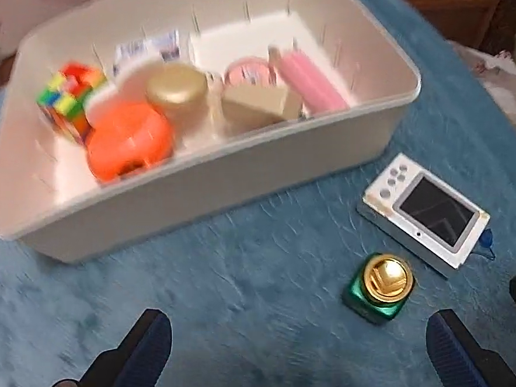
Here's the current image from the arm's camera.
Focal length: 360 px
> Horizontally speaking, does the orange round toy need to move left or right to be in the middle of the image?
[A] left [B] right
B
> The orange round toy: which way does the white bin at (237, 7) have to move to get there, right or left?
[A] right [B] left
B
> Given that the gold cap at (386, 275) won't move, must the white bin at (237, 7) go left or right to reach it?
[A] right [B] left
A
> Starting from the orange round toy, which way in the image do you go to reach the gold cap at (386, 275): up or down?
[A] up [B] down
B
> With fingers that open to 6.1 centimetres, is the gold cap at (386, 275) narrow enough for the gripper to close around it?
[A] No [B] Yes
B
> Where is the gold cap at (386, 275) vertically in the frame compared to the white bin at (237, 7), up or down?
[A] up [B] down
B
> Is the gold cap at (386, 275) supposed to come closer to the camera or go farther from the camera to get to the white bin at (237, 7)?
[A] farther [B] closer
A
